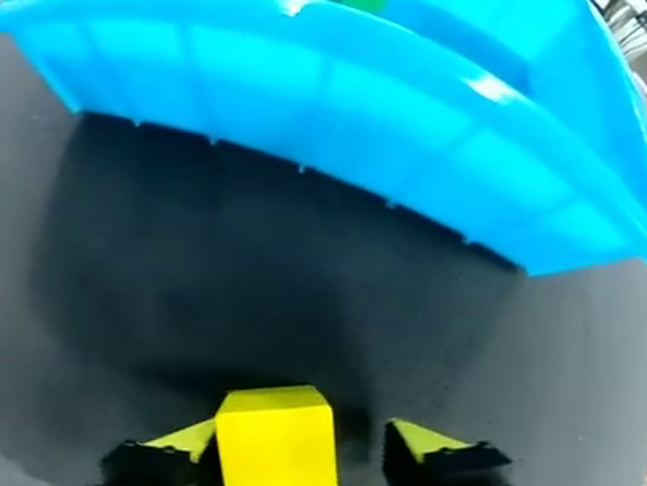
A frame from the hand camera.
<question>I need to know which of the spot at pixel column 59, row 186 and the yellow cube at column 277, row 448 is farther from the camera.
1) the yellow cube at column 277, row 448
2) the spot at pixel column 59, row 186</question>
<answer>2</answer>
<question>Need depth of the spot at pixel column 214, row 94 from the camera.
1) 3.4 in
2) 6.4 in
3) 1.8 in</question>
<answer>1</answer>
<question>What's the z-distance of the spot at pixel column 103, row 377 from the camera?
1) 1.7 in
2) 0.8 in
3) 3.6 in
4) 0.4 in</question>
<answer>3</answer>
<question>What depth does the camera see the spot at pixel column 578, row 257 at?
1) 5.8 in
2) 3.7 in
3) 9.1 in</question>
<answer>2</answer>
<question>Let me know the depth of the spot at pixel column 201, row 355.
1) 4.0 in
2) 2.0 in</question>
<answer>1</answer>
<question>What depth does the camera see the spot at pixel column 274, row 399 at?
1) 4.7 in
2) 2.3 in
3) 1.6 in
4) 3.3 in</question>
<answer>4</answer>
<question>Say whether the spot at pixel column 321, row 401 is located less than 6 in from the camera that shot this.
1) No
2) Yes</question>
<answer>2</answer>
